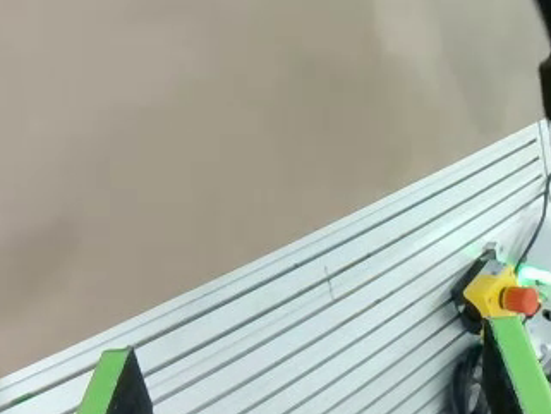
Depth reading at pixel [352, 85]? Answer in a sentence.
The camera is separated from pixel [352, 85] by 0.500 m.
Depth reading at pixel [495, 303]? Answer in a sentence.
The camera is separated from pixel [495, 303] by 0.785 m.
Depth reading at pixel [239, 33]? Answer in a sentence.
The camera is separated from pixel [239, 33] by 0.432 m.
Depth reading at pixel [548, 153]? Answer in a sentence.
The camera is separated from pixel [548, 153] by 0.957 m.
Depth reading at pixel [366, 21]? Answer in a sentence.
The camera is separated from pixel [366, 21] by 0.505 m.
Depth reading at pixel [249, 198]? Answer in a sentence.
The camera is separated from pixel [249, 198] by 0.448 m.
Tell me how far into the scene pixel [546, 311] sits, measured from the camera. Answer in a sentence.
The distance from the camera to pixel [546, 311] comes out to 0.889 m.
